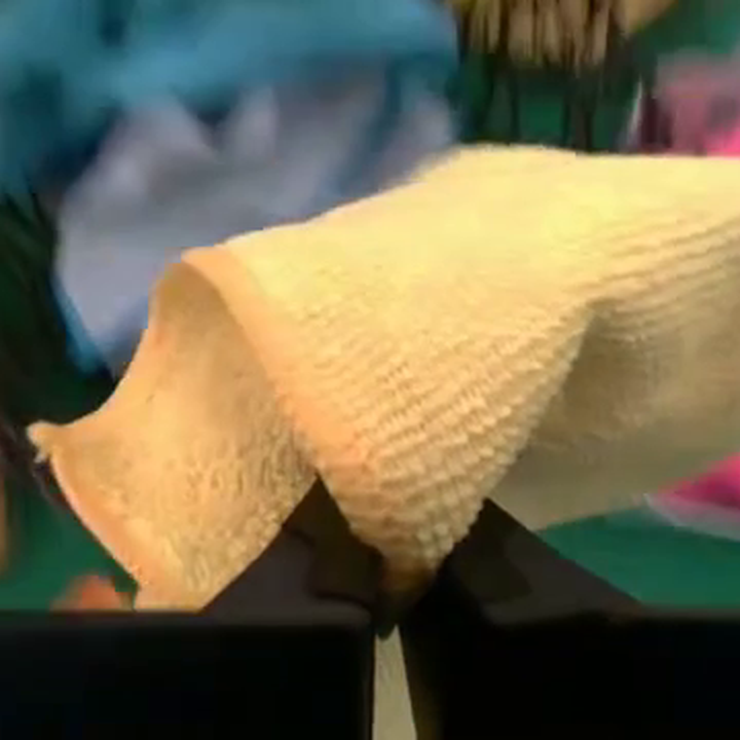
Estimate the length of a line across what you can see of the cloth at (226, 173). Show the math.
Actual size ~ 15.3 cm
Opposite edges: (61, 289), (370, 74)
Apparent size = sqrt((370 - 61)**2 + (289 - 74)**2) = 376 px
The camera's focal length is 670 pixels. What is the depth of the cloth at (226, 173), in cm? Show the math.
Depth = focal length * actual size / apparent size = 670 * 15.3 / 376 = 27.3 cm
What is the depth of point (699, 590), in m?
0.293
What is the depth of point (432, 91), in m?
0.282
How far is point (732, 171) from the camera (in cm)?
11.0
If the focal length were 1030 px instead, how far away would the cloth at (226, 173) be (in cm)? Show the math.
Depth = focal length * actual size / apparent size = 1030 * 15.3 / 376 = 41.9 cm
